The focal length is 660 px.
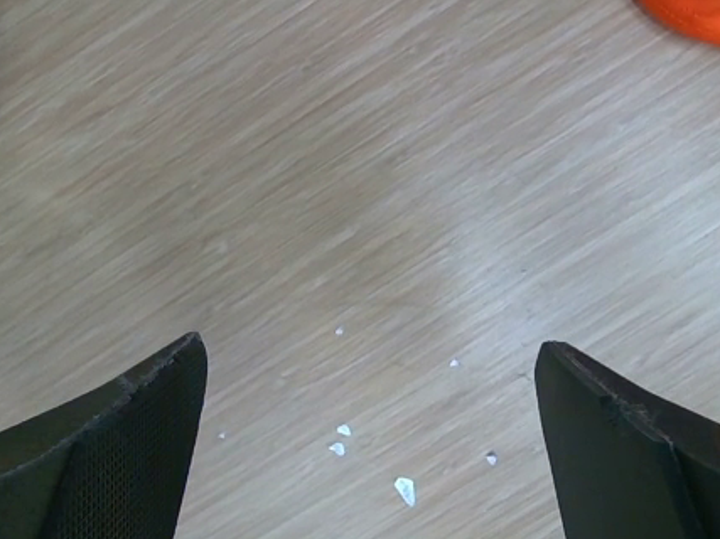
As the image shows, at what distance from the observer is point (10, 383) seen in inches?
13.58

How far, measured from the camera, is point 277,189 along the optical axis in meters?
0.33

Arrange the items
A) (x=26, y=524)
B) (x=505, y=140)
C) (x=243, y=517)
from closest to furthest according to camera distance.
(x=26, y=524), (x=505, y=140), (x=243, y=517)

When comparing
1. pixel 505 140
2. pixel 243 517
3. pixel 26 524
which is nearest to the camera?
pixel 26 524

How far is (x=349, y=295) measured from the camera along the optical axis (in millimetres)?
332

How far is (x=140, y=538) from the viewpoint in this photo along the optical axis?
0.360 feet

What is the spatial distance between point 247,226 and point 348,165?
58 mm

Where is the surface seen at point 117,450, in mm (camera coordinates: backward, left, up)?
(-100, 36, -27)

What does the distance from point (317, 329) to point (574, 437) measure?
8.75 inches

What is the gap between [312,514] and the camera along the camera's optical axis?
0.34 meters

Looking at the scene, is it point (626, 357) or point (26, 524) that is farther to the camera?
point (626, 357)

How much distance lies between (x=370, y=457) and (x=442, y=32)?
0.21 m

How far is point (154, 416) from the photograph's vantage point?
11.7 centimetres

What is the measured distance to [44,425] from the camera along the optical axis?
0.10 metres

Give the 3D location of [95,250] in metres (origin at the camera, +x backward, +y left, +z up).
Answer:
(-0.336, 0.132, 0.010)

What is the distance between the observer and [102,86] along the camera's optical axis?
32.7cm

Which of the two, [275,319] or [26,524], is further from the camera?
[275,319]

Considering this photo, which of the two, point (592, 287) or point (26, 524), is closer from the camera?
point (26, 524)

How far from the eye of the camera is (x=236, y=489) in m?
0.34

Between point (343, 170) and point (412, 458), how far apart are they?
0.15 m

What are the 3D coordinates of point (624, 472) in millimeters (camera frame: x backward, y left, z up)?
(-96, -39, -30)

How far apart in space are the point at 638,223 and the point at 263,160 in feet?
0.61

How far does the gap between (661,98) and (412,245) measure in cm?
14.1
